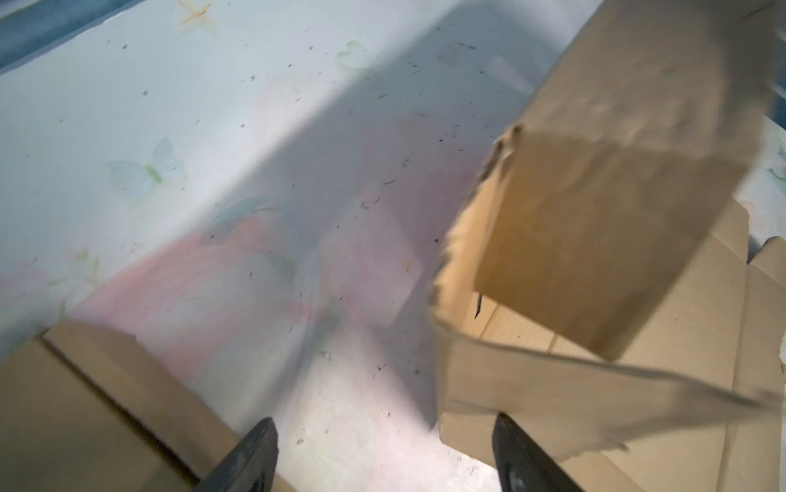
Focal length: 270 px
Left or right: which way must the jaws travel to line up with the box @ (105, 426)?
left
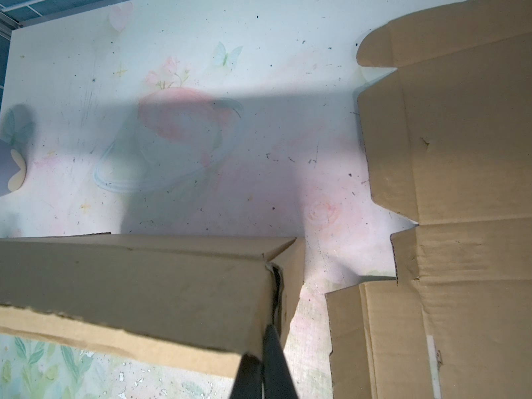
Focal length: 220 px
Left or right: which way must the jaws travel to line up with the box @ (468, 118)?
right
